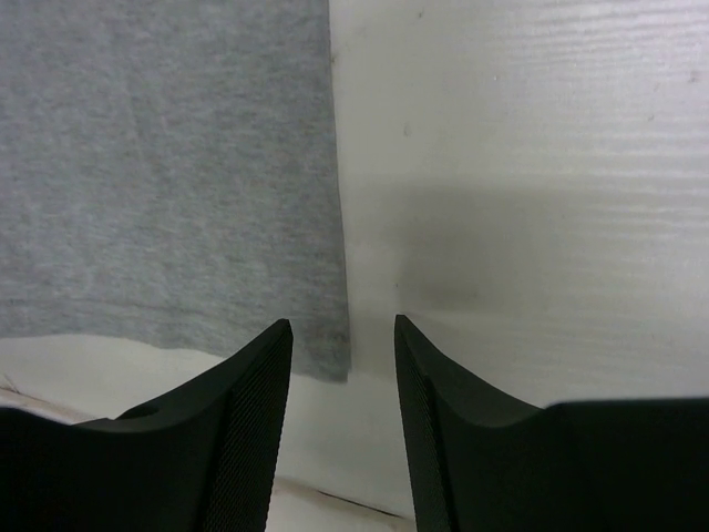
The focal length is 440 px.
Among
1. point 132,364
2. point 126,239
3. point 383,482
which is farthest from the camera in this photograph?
point 132,364

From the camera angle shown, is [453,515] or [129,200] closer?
[453,515]

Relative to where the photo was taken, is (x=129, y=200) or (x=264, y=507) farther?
(x=129, y=200)

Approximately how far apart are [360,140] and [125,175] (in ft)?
0.363

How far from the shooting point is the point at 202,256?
18.3cm

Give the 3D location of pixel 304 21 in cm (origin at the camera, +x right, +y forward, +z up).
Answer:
(-1.7, 13.9, 8.0)

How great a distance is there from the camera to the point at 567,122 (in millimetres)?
119

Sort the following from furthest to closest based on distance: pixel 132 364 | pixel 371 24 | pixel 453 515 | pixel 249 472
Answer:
pixel 132 364
pixel 371 24
pixel 249 472
pixel 453 515

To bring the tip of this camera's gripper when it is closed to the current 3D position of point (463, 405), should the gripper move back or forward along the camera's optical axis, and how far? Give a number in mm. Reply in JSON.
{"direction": "back", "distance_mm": 74}

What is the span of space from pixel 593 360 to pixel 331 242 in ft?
0.306

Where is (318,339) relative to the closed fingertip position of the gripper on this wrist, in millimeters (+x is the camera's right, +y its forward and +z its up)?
(-10, 22, -8)

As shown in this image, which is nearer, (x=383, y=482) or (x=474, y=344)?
(x=474, y=344)

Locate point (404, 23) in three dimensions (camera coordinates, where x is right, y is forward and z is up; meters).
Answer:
(0.014, 0.128, 0.073)

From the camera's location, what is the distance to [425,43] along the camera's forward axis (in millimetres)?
127

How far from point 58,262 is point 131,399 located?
81 millimetres

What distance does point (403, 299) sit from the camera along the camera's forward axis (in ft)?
0.500

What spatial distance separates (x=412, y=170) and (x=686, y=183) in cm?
7.4

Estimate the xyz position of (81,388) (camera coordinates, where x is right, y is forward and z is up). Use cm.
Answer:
(-15.7, 24.6, -6.8)

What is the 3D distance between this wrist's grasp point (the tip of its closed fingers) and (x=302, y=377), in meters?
0.042

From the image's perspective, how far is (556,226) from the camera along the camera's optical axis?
127 millimetres

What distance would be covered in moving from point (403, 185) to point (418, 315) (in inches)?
1.76

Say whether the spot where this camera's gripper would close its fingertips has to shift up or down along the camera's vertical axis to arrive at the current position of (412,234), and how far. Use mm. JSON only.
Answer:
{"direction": "up", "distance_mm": 31}

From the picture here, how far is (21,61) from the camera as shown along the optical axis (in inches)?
7.51

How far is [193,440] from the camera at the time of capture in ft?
0.197

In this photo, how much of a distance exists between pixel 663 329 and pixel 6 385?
35.5 cm

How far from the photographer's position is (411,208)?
0.468 ft

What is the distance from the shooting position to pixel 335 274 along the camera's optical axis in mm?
160
